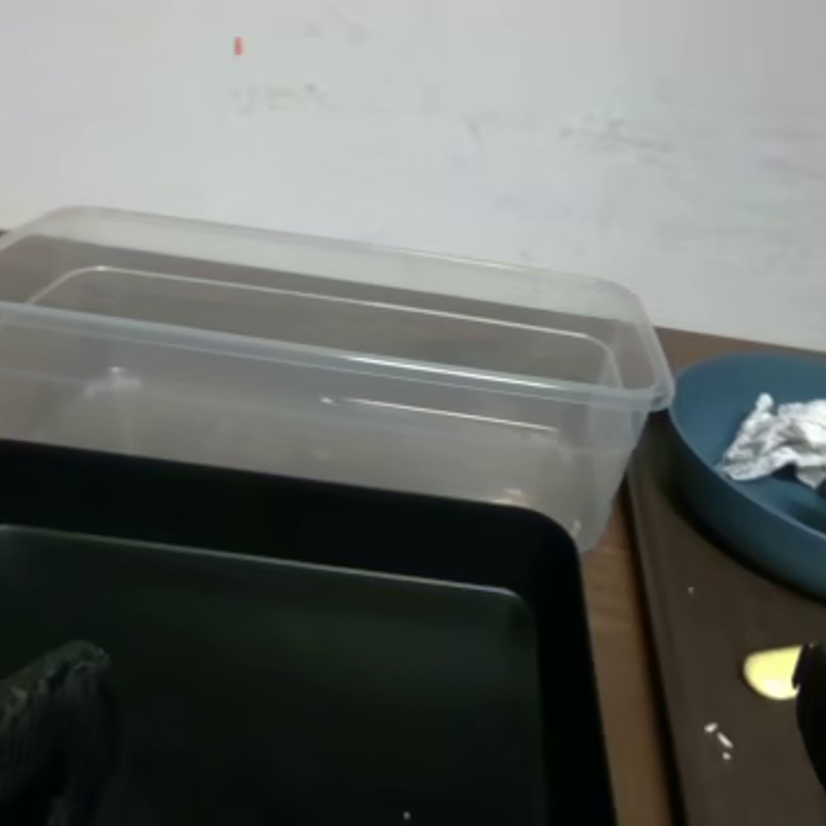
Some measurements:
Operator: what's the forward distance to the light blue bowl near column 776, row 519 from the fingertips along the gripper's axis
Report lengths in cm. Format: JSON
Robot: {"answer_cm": 20.8}
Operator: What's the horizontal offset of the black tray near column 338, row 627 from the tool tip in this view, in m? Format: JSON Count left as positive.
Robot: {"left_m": 0.047}
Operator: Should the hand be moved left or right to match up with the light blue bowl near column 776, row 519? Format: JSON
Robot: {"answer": "right"}
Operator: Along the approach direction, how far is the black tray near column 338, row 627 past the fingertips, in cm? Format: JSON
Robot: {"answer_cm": 16.5}
